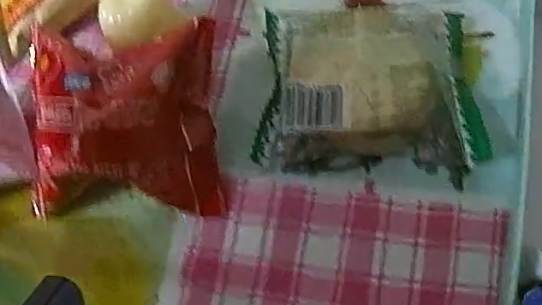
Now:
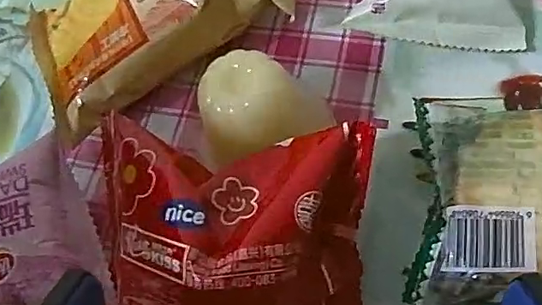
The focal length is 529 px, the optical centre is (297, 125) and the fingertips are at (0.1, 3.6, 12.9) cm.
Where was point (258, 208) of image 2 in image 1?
[128, 76]
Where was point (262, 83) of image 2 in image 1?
out of view
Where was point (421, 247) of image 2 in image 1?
[264, 117]
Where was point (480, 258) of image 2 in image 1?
[305, 119]
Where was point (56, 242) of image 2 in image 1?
out of view
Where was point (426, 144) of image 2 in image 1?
[272, 42]
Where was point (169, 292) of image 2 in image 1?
[65, 140]
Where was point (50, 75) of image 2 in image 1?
out of view
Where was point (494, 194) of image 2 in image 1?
[319, 71]
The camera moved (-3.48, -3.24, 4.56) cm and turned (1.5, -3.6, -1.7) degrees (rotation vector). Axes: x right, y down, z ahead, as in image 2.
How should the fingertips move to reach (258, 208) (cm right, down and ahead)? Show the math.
In image 1: (128, 76)
Lens distortion: small
With the camera's turn undone = (128, 76) rotated by (-1.5, 3.6, 1.7) degrees = (166, 86)
Shift in y = 86 − 208 = -122 px
Pixels from centre = 86 − 125 = -39 px
Depth = (focal length × move down − pixels from centre × move ahead) ÷ shift = (529 × (-3.24) − (-39) × 4.56) ÷ (-122) = (-1713.96 − (-177.84)) ÷ (-122) = -1536.12 ÷ (-122) = 12.6 cm
Right of the camera = (x − centre x) × depth ÷ focal length = (258 − 297) × 12.6 ÷ 529 = -0.9 cm
Down from the camera = (y − centre y) × depth ÷ focal length = (208 − 125) × 12.6 ÷ 529 = 2.0 cm
From the fingertips = (right, down, depth) − fingertips = (-0.9, 2.0, 12.6) − (0.1, 3.6, 12.9) = (-1.0, -1.6, -0.3) cm
Is that point where the fingertips would close? maybe
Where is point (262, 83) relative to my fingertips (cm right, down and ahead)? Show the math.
In image 1: out of view, so can't triangulate
Depth ≈ 14.6 cm
Right of the camera = (x − centre x) × depth ÷ focal length = (262 − 297) × 14.6 ÷ 529 = -1.0 cm
Down from the camera = (y − centre y) × depth ÷ focal length = (83 − 125) × 14.6 ÷ 529 = -1.2 cm
From the fingertips = (right, down, depth) − fingertips = (-1.0, -1.2, 14.6) − (0.1, 3.6, 12.9) = (-1.1, -4.8, 1.7) cm
Is that point where the fingertips would close? no
